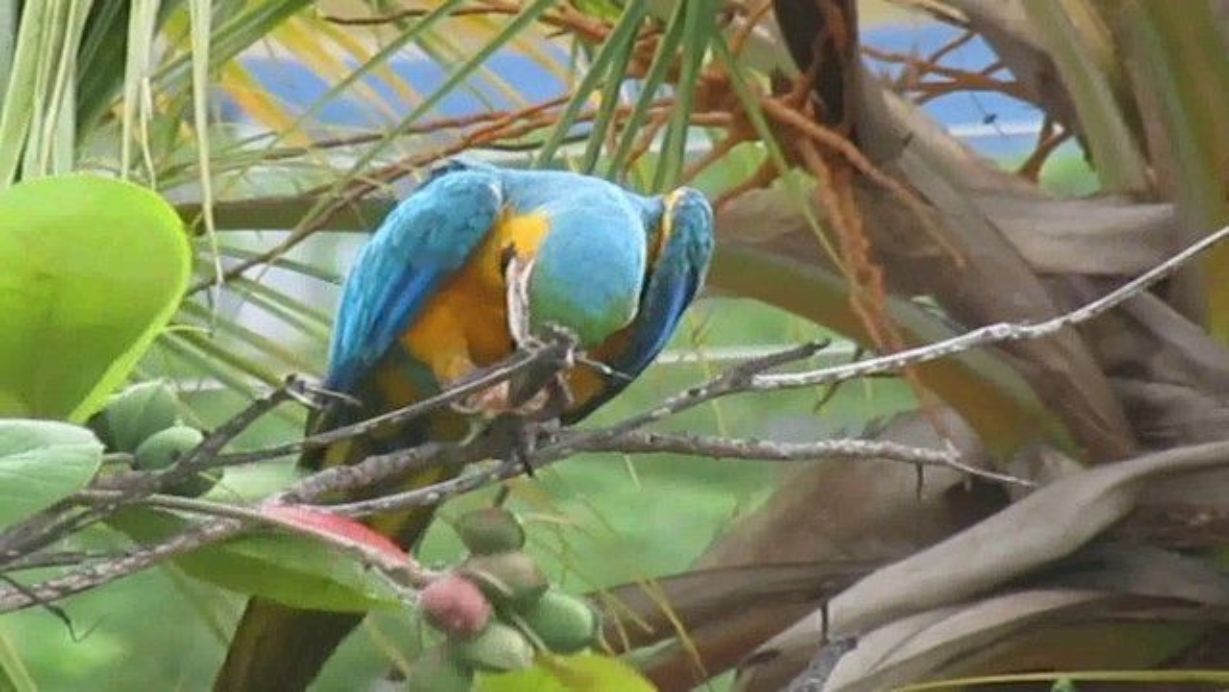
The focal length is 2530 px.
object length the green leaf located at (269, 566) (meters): 0.20
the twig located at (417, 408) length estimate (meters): 0.22
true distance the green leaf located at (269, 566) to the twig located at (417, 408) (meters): 0.26
